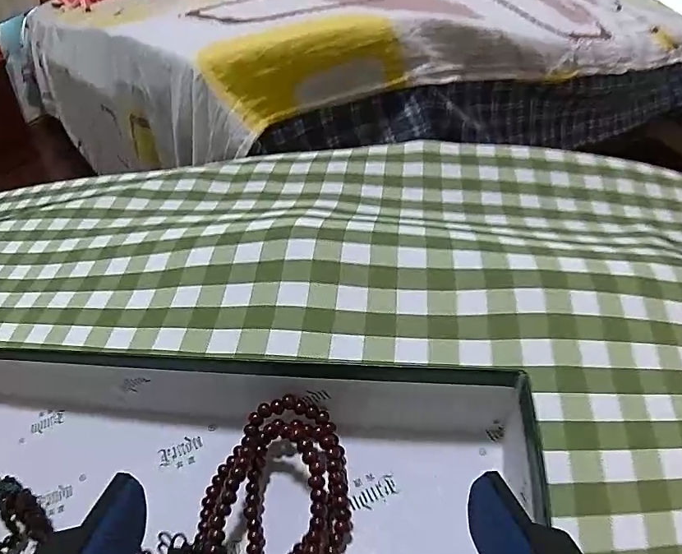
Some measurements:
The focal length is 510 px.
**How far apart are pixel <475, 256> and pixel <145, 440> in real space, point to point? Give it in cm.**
Approximately 18.3 centimeters.

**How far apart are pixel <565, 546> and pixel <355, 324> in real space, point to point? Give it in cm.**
Approximately 16.4 centimeters.

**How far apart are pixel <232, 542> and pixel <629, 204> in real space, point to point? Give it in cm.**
Approximately 36.0 centimeters.

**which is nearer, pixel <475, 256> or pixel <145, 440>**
Pixel <145, 440> is nearer the lens.

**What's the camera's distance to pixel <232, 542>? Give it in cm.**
15.5 centimeters from the camera.

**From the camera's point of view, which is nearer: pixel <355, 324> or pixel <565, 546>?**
It looks like pixel <565, 546> is nearer.

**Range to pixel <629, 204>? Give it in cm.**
I'd say 34.8 centimeters.

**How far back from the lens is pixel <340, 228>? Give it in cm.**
It's about 28.1 centimeters away.

